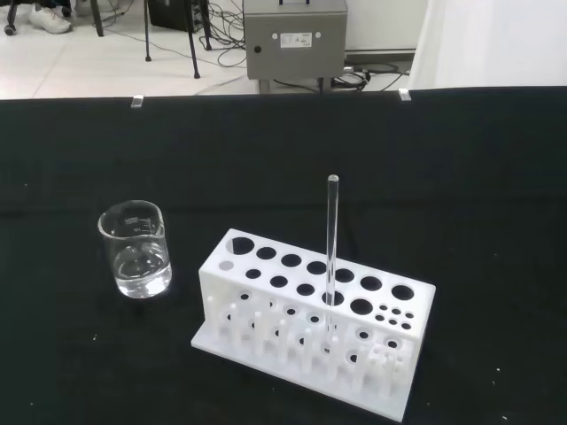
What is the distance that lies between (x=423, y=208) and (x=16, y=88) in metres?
2.580

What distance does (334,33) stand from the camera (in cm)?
248.1

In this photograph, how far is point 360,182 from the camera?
815mm

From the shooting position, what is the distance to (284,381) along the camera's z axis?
55.2cm

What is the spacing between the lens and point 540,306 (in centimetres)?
62.8

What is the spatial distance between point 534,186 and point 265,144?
1.374 ft

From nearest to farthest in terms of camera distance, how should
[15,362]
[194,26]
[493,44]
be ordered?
[15,362], [493,44], [194,26]

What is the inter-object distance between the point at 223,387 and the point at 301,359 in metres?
0.084

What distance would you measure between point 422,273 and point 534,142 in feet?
1.267

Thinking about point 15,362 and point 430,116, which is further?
point 430,116

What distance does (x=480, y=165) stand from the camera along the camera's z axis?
84.9cm

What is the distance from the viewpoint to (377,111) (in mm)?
984

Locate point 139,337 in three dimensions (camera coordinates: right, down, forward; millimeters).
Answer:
(-161, 137, 597)

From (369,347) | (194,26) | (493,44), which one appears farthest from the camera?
(194,26)

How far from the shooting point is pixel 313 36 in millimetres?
2490

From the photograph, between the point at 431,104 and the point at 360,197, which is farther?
the point at 431,104

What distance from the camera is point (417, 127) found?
937 millimetres

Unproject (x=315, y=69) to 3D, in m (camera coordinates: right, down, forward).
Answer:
(0.142, -0.690, 2.595)

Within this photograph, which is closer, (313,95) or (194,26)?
(313,95)

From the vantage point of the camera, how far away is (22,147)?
895mm

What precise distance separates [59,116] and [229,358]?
2.041 feet

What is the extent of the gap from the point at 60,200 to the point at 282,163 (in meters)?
0.332

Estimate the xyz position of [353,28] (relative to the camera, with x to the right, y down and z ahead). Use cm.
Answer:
(33.9, -93.7, 275.5)
